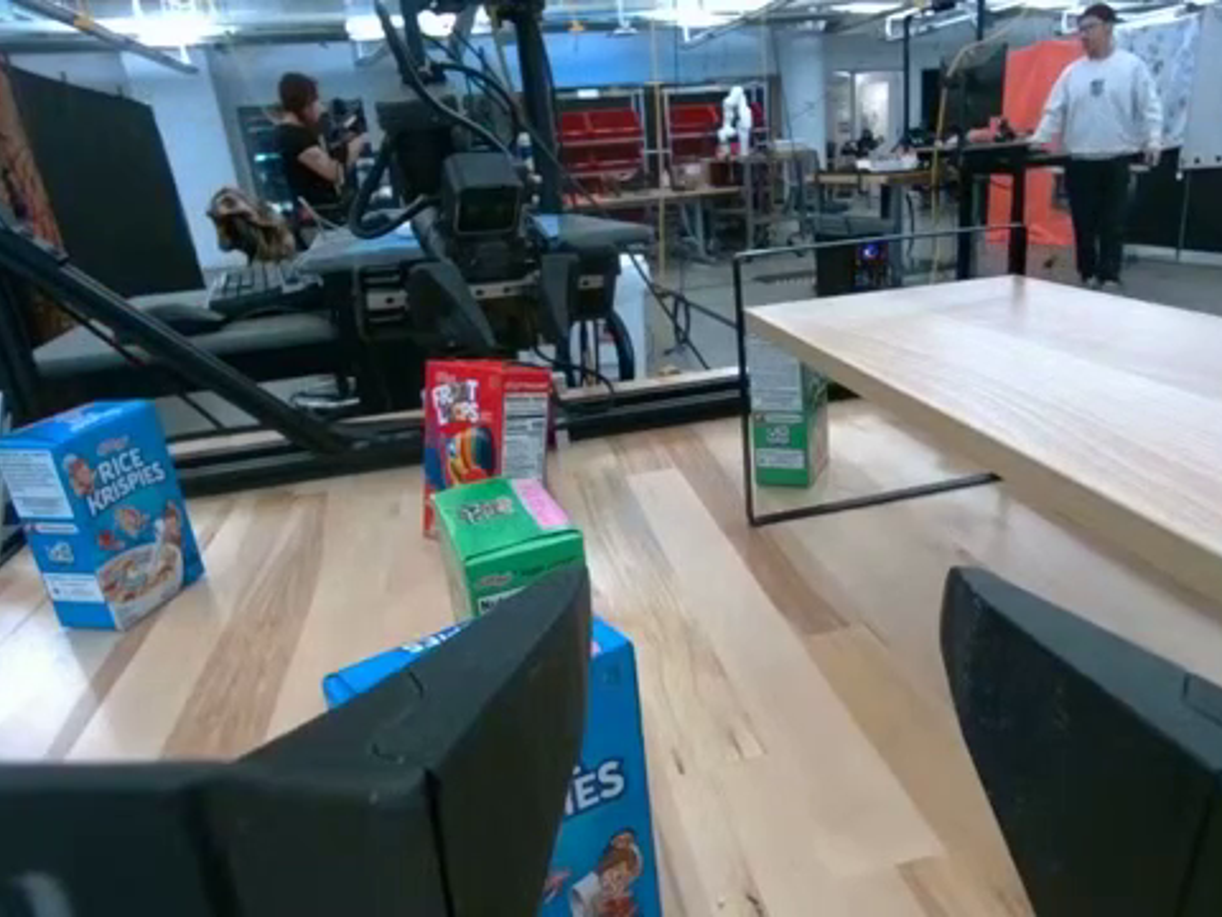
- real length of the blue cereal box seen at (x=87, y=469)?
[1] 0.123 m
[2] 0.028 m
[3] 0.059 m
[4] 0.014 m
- 1
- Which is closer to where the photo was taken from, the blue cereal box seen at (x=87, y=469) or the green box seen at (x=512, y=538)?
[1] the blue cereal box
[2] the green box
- 2
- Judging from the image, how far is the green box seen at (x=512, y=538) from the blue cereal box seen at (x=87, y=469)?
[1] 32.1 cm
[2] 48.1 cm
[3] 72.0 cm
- 1
